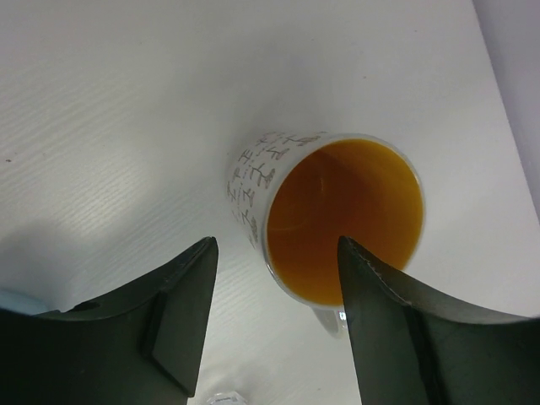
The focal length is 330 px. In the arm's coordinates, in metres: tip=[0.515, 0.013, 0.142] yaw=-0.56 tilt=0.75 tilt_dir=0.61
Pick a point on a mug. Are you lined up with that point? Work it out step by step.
Mug: at (302, 190)
Spot straight below the gripper: (231, 204)
Error right in the picture ~ 0.061 m
Error up in the picture ~ 0.005 m
Picture right, in the arm's axes = (cos(yaw), sin(yaw)) = (cos(-0.56), sin(-0.56)) = (0.847, -0.531)
Picture up, in the arm's axes = (-sin(yaw), cos(yaw)) = (0.531, 0.847)
Move = error right * picture right + error up * picture up = 0.061 * (0.847, -0.531) + 0.005 * (0.531, 0.847) = (0.054, -0.028) m
Goal = tip + move = (0.515, 0.013) + (0.054, -0.028) = (0.569, -0.015) m
Distance to move = sqrt(0.054**2 + (-0.028)**2) = 0.061 m
Lined up (within 0.02 m)? 0.061 >= 0.02, so no
